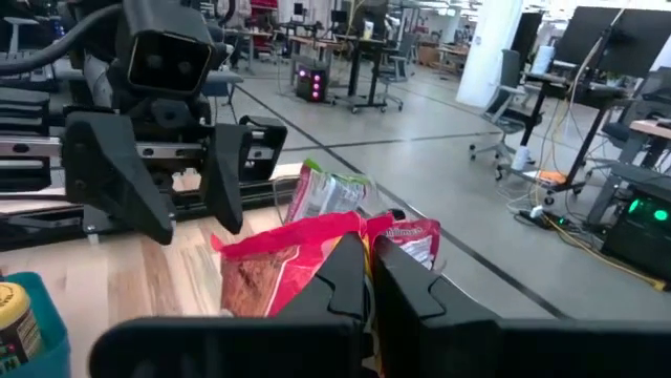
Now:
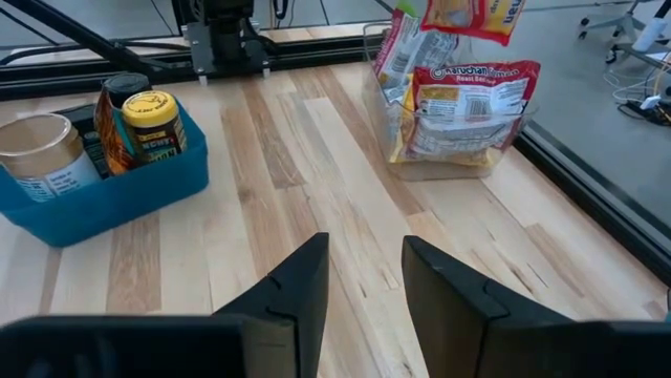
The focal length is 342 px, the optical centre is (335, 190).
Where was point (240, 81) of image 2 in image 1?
[140, 234]
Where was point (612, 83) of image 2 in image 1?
[504, 196]
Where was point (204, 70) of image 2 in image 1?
[96, 228]
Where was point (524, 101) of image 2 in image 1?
[432, 256]
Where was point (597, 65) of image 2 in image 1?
[489, 181]
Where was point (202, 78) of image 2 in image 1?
[93, 236]
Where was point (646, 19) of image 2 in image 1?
[515, 146]
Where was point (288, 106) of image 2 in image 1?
[193, 263]
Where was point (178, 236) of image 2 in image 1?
out of view
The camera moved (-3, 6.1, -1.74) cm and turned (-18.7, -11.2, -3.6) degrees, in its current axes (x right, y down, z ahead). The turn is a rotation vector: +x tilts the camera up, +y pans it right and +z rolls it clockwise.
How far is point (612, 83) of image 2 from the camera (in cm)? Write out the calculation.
Match in image 1: (504, 196)
Lens distortion: small
With the camera's turn undone = (504, 196) rotated by (18.7, 11.2, 3.6) degrees = (612, 89)
Parallax in y = 89 - 83 = 6 px, too small to triangulate
Estimated depth ~ 271.1 cm
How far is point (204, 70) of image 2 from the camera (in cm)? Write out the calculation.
Match in image 1: (96, 228)
Lens distortion: small
With the camera's turn undone = (96, 228) rotated by (18.7, 11.2, 3.6) degrees = (182, 105)
Parallax in y = 105 - 70 = 35 px
Pixels from centre = 105 - 190 = -85 px
Depth = (focal length * move down - pixels from centre * move ahead) / parallax = (342 * 6.1 - (-85) * (-1.74)) / 35 = (2086.2 - 147.9) / 35 = 1938.3 / 35 = 55.4 cm
